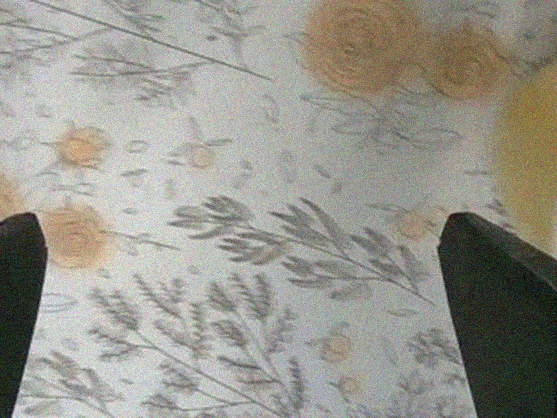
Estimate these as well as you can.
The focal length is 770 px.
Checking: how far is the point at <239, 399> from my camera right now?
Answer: It's about 34.1 centimeters away.
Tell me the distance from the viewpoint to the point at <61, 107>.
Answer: Somewhere near 29.9 centimeters.
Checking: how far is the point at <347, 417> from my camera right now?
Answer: The depth is 34.4 centimeters.
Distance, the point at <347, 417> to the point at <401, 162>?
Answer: It's about 11.5 centimeters.
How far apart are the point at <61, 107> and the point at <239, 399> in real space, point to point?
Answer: Roughly 14.6 centimeters.
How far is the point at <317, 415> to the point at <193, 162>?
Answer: Around 12.4 centimeters.
